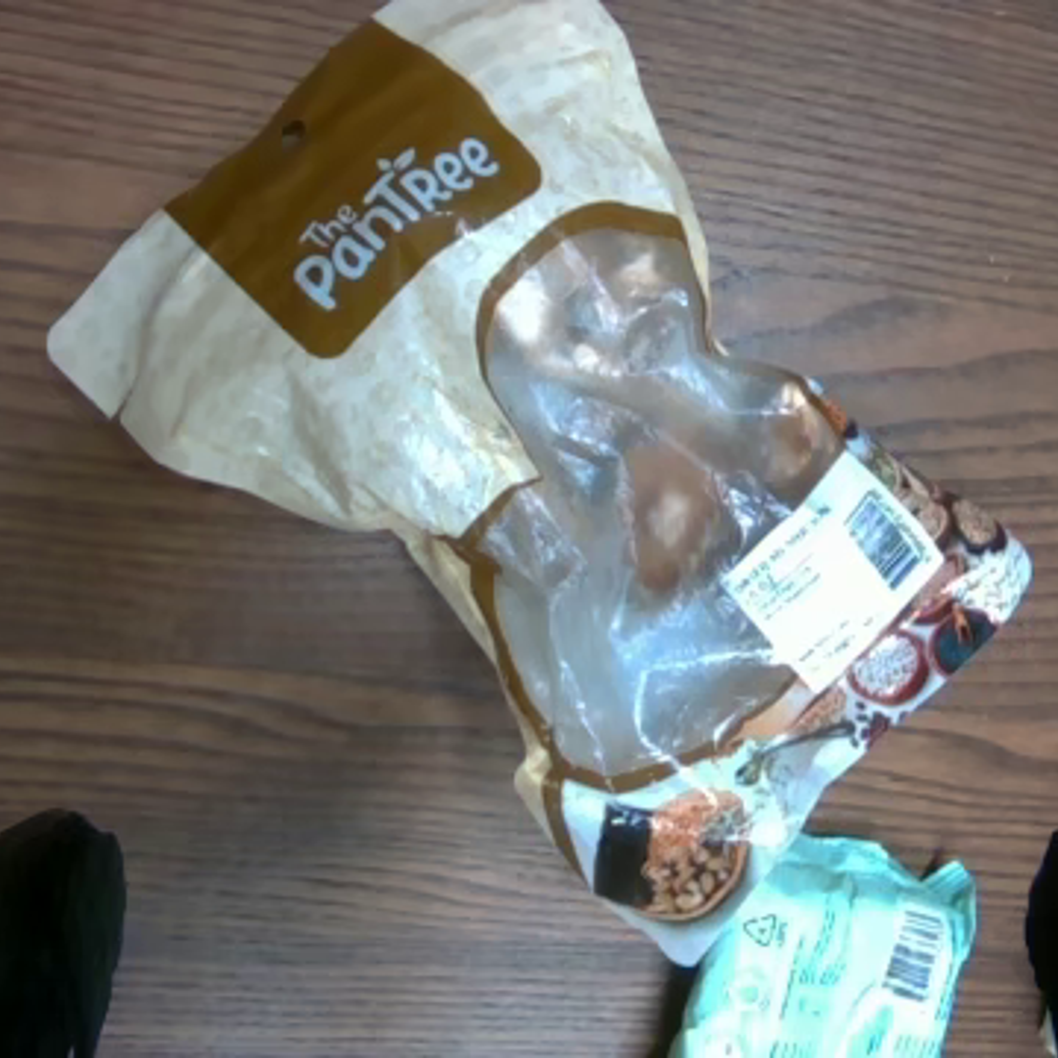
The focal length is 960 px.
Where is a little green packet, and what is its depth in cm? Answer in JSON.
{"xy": [841, 950], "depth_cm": 25.8}
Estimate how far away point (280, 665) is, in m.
0.248
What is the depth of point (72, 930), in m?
0.091
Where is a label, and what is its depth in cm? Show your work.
Location: (830, 577)
Edges: (769, 640), (901, 505)
Size in the image = sqrt((901 - 769)**2 + (640 - 505)**2) = 189 px
True size ~ 4.7 cm
Depth = focal length * true size / size in the image = 960 * 4.7 / 189 = 23.9 cm
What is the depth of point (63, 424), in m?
0.235
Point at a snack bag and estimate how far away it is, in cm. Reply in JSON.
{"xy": [383, 336], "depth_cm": 19.9}
